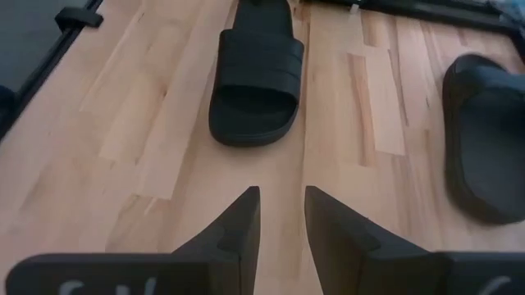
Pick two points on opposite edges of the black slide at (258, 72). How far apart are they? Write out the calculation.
Real size ~ 10.5 cm
Edges: (217, 67), (300, 78)
Size in the image = sqrt((300 - 217)**2 + (78 - 67)**2) = 84 px
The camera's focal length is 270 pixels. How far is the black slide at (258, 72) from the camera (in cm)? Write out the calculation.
Depth = focal length * real size / size in the image = 270 * 10.5 / 84 = 33.8 cm
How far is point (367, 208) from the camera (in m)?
0.299
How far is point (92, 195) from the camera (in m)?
0.270
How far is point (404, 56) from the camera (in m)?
0.438
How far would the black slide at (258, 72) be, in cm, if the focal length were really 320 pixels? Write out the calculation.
Depth = focal length * real size / size in the image = 320 * 10.5 / 84 = 40.0 cm
